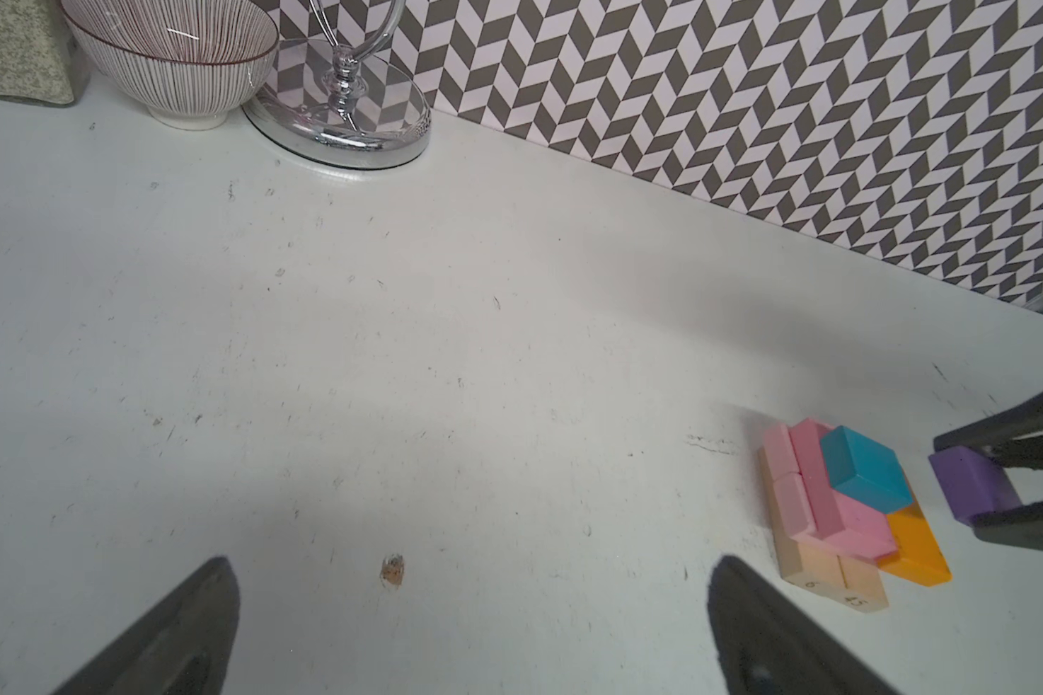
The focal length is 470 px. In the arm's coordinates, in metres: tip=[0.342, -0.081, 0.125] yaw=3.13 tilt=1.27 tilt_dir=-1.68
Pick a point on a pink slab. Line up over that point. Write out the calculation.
Pink slab: at (852, 531)
Spot straight below the gripper: (369, 686)
Offset right in the image ~ 0.216 m
Offset up in the image ~ 0.057 m
Image right, in the arm's axes = (cos(yaw), sin(yaw)) = (cos(3.13), sin(3.13)) = (-1.000, 0.012)
Image up, in the arm's axes = (-sin(yaw), cos(yaw)) = (-0.012, -1.000)
Move = offset right * image right + offset up * image up = 0.216 * (-1.000, 0.012) + 0.057 * (-0.012, -1.000) = (-0.217, -0.054) m
Target = tip + move = (0.342, -0.081) + (-0.217, -0.054) = (0.125, -0.135) m
Length of the move = sqrt((-0.217)**2 + (-0.054)**2) = 0.224 m
Lined up before the move (within 0.02 m)? 0.224 >= 0.02, so no
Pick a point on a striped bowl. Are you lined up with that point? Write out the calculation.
Striped bowl: at (182, 42)
Spot straight below the gripper: (369, 686)
Offset right in the image ~ -0.181 m
Offset up in the image ~ 0.337 m
Image right, in the arm's axes = (cos(yaw), sin(yaw)) = (cos(3.13), sin(3.13)) = (-1.000, 0.012)
Image up, in the arm's axes = (-sin(yaw), cos(yaw)) = (-0.012, -1.000)
Move = offset right * image right + offset up * image up = -0.181 * (-1.000, 0.012) + 0.337 * (-0.012, -1.000) = (0.177, -0.339) m
Target = tip + move = (0.342, -0.081) + (0.177, -0.339) = (0.519, -0.420) m
Length of the move = sqrt(0.177**2 + (-0.339)**2) = 0.382 m
Lined up (within 0.02 m)? 0.382 >= 0.02, so no
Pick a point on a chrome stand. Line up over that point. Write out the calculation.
Chrome stand: at (337, 106)
Spot straight below the gripper: (369, 686)
Offset right in the image ~ -0.068 m
Offset up in the image ~ 0.319 m
Image right, in the arm's axes = (cos(yaw), sin(yaw)) = (cos(3.13), sin(3.13)) = (-1.000, 0.012)
Image up, in the arm's axes = (-sin(yaw), cos(yaw)) = (-0.012, -1.000)
Move = offset right * image right + offset up * image up = -0.068 * (-1.000, 0.012) + 0.319 * (-0.012, -1.000) = (0.064, -0.320) m
Target = tip + move = (0.342, -0.081) + (0.064, -0.320) = (0.406, -0.401) m
Length of the move = sqrt(0.064**2 + (-0.320)**2) = 0.326 m
Lined up before the move (within 0.02 m)? 0.326 >= 0.02, so no
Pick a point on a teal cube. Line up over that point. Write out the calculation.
Teal cube: at (866, 475)
Spot straight below the gripper: (369, 686)
Offset right in the image ~ 0.222 m
Offset up in the image ~ 0.077 m
Image right, in the arm's axes = (cos(yaw), sin(yaw)) = (cos(3.13), sin(3.13)) = (-1.000, 0.012)
Image up, in the arm's axes = (-sin(yaw), cos(yaw)) = (-0.012, -1.000)
Move = offset right * image right + offset up * image up = 0.222 * (-1.000, 0.012) + 0.077 * (-0.012, -1.000) = (-0.223, -0.074) m
Target = tip + move = (0.342, -0.081) + (-0.223, -0.074) = (0.119, -0.155) m
Length of the move = sqrt((-0.223)**2 + (-0.074)**2) = 0.235 m
Lined up before the move (within 0.02 m)? 0.235 >= 0.02, so no
